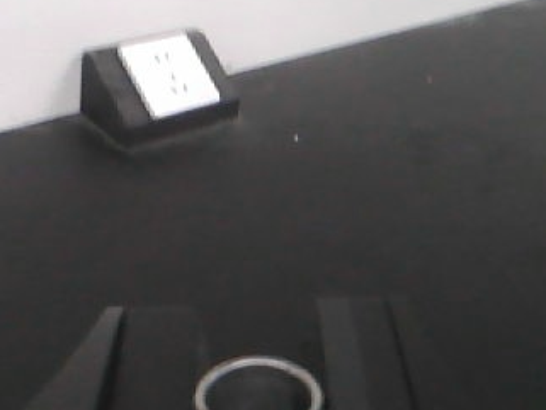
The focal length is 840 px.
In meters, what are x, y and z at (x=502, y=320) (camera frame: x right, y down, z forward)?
(0.181, 0.091, 0.673)

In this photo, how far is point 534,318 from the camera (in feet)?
2.23

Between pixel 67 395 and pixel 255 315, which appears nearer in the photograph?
pixel 67 395

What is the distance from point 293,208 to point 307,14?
354mm

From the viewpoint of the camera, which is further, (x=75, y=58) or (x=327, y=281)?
(x=75, y=58)

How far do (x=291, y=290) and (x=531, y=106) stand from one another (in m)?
0.49

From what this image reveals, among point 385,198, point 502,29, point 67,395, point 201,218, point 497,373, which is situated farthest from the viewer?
point 502,29

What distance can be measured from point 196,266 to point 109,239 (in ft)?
0.26

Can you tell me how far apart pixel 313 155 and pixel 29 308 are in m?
0.35

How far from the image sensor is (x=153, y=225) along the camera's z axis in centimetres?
72.3

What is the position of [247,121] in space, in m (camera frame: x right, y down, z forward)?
(-0.027, -0.090, 0.897)

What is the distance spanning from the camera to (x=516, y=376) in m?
0.62

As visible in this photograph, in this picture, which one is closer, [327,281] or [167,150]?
[327,281]

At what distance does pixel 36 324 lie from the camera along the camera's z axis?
605 mm

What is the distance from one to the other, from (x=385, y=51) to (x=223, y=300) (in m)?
0.56

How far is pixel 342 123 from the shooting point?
91.9cm

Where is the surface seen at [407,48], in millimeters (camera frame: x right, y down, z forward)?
(181, -211, 1123)

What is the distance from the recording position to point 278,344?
62.0 cm

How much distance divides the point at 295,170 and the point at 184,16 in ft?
0.72

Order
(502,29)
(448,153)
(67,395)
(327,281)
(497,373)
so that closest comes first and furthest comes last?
(67,395), (497,373), (327,281), (448,153), (502,29)

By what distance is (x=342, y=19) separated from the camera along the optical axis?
1081 millimetres

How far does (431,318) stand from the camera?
0.67 meters

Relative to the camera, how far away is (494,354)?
0.64 metres
